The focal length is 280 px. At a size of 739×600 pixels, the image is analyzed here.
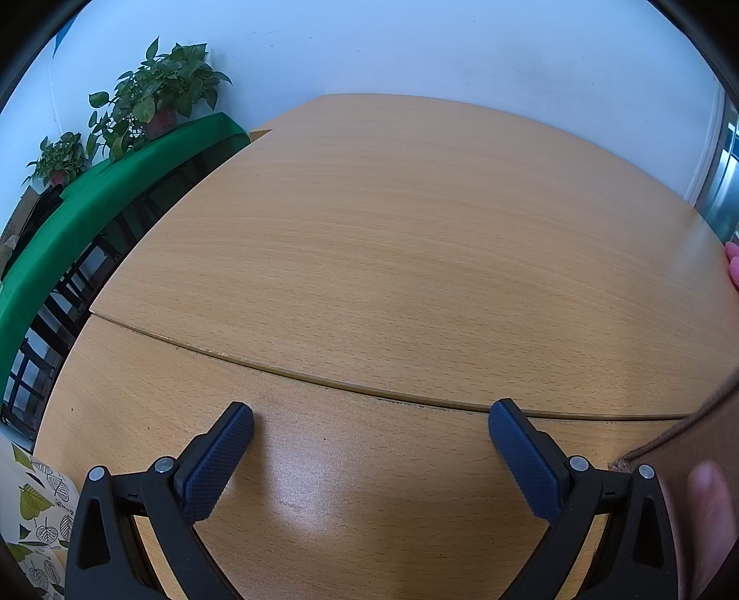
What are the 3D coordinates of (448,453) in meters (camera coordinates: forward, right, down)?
(0.097, 0.030, 0.051)

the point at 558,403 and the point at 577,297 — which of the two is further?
the point at 577,297

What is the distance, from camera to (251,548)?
0.237ft

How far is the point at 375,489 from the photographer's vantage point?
90 millimetres

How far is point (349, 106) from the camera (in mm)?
447

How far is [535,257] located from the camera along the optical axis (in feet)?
0.53

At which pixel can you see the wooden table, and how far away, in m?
(393, 240), 0.168 m

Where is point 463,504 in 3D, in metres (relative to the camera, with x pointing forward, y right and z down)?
(0.084, 0.035, 0.068)

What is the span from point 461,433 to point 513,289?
8.8 cm

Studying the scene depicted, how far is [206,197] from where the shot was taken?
22.0 centimetres

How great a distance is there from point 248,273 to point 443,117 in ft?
1.49

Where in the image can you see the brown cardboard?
[684,443]

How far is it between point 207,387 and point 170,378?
0.03 metres

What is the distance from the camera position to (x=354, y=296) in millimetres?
142

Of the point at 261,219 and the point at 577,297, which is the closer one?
the point at 577,297

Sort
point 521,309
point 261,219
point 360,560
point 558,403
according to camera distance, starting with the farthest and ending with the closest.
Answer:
point 261,219, point 521,309, point 558,403, point 360,560

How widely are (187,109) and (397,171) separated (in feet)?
2.51

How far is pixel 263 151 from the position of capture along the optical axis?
0.29 meters

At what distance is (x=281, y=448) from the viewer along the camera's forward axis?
9.9 cm
